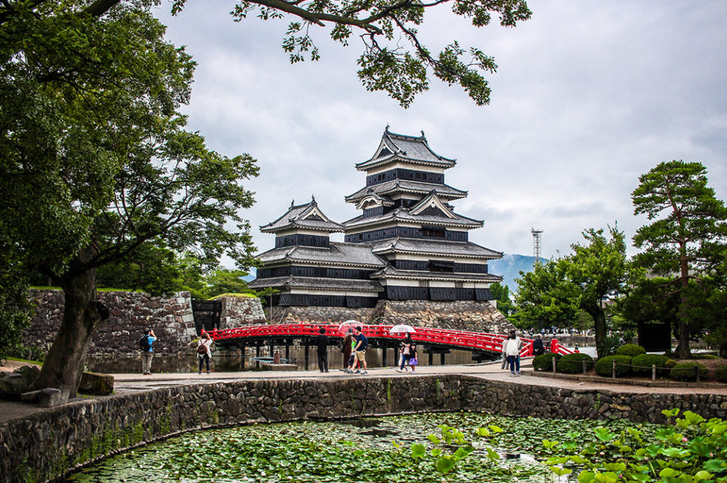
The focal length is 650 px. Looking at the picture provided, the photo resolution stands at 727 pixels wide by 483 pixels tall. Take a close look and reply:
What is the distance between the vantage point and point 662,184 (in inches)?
892

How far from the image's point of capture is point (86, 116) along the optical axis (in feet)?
40.0

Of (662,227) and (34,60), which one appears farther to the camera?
(662,227)

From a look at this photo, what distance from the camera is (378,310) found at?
50.1 metres

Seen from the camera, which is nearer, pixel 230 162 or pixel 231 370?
pixel 230 162

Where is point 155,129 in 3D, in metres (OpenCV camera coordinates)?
(-4.46, -2.40, 14.00)

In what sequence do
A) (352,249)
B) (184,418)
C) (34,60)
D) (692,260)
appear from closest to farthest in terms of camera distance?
(34,60), (184,418), (692,260), (352,249)

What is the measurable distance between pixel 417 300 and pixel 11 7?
146ft

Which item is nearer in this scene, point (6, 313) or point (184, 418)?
point (6, 313)

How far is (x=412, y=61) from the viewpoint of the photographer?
1257 centimetres

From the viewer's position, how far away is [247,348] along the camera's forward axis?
134 ft

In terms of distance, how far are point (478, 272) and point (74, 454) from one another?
155 feet

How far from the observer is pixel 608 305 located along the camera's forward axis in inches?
1059

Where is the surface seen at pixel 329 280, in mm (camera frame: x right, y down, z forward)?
(-2541, 2973, 49189)

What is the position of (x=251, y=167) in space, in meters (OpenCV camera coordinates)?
(-2.93, -1.94, 17.00)

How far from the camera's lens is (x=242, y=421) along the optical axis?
16361 mm

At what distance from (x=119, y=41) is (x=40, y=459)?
6.40 meters

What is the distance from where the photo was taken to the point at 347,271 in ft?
166

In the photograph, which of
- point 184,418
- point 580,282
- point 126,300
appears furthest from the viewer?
point 126,300

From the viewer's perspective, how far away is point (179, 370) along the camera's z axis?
86.2 feet

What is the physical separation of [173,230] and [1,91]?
652cm

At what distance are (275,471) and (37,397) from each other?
14.3ft

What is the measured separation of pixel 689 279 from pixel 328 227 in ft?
103
